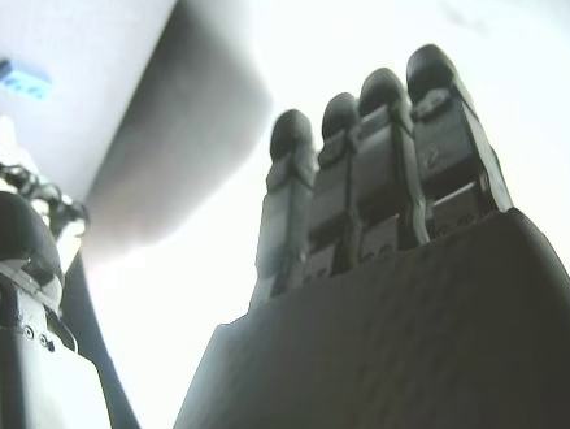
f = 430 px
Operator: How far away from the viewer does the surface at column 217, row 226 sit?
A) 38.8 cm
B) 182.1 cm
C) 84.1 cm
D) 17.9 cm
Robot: A)
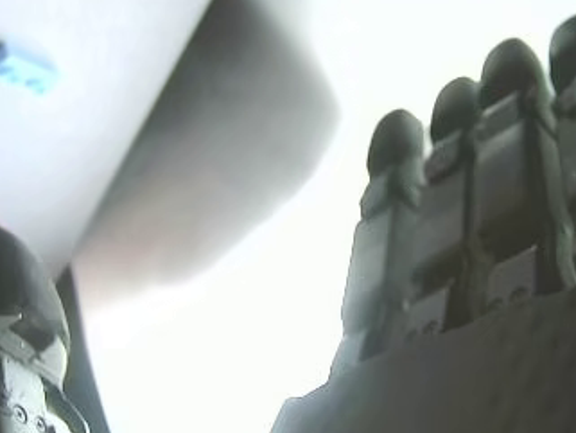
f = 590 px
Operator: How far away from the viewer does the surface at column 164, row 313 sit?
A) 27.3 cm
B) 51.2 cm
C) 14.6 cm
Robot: B)
